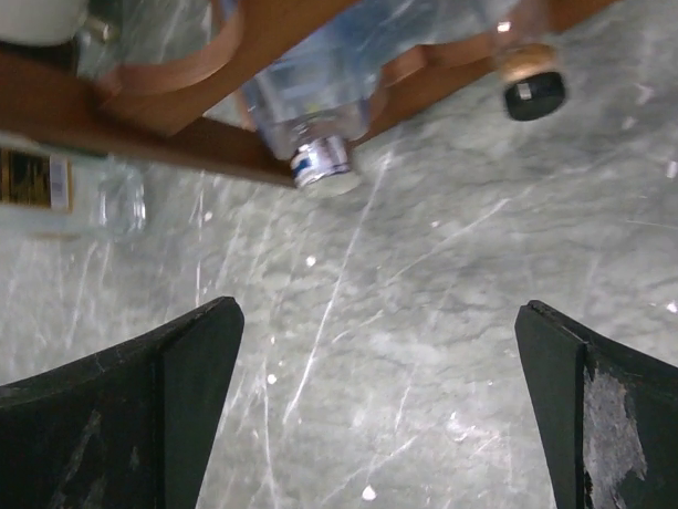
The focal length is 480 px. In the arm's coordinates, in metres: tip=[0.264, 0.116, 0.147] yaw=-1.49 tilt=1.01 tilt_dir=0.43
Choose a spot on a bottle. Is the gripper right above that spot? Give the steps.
Bottle: at (6, 182)
Where the gripper would land: (508, 294)
Error right in the image: about -0.325 m
Error up in the image: about 0.078 m
Image right, in the arm's axes = (cos(yaw), sin(yaw)) = (cos(-1.49), sin(-1.49)) = (0.081, -0.997)
Image up, in the arm's axes = (-sin(yaw), cos(yaw)) = (0.997, 0.081)
Move = error right * image right + error up * image up = -0.325 * (0.081, -0.997) + 0.078 * (0.997, 0.081) = (0.051, 0.330) m
Target = tip + move = (0.264, 0.116) + (0.051, 0.330) = (0.315, 0.446) m
Distance to move = sqrt(0.051^2 + 0.330^2) = 0.334 m
Lined up (within 0.02 m)? 0.334 >= 0.02, so no
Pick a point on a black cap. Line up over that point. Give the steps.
Black cap: at (535, 95)
Where the gripper would land: (508, 294)
Error right in the image: about 0.030 m
Error up in the image: about 0.091 m
Image right, in the arm's axes = (cos(yaw), sin(yaw)) = (cos(-1.49), sin(-1.49)) = (0.081, -0.997)
Image up, in the arm's axes = (-sin(yaw), cos(yaw)) = (0.997, 0.081)
Move = error right * image right + error up * image up = 0.030 * (0.081, -0.997) + 0.091 * (0.997, 0.081) = (0.093, -0.023) m
Target = tip + move = (0.264, 0.116) + (0.093, -0.023) = (0.357, 0.093) m
Distance to move = sqrt(0.093^2 + (-0.023)^2) = 0.096 m
Lined up already (within 0.02 m)? 0.096 >= 0.02, so no
